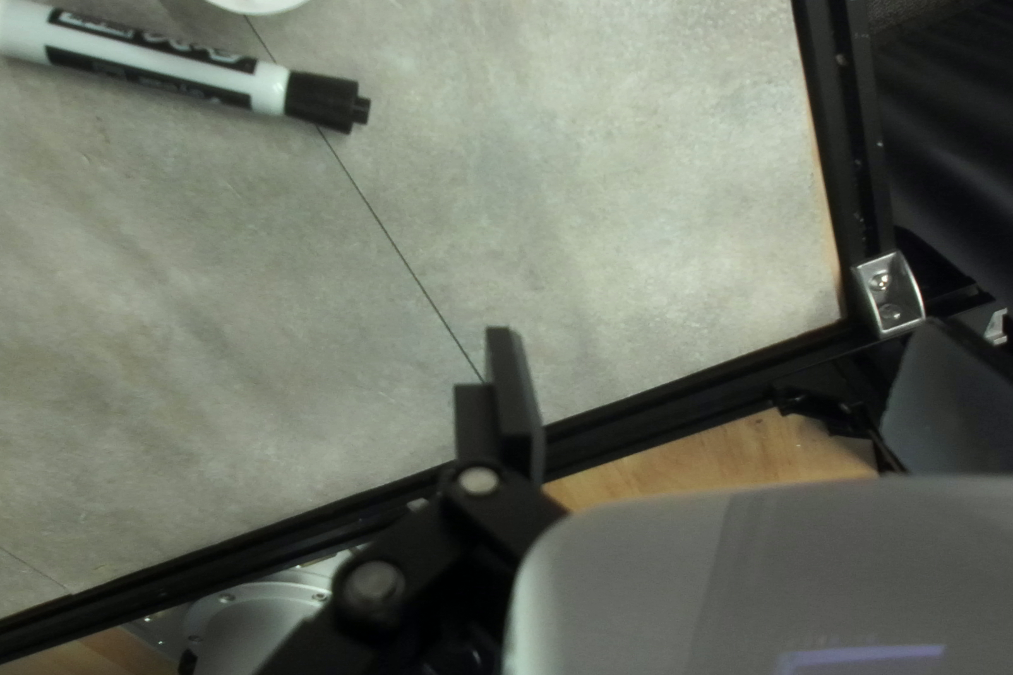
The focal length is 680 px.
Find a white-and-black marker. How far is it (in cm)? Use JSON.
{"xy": [34, 31], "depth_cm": 19.9}
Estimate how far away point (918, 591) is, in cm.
6.9
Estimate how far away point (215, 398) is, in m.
0.31
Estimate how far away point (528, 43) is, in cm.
22.6
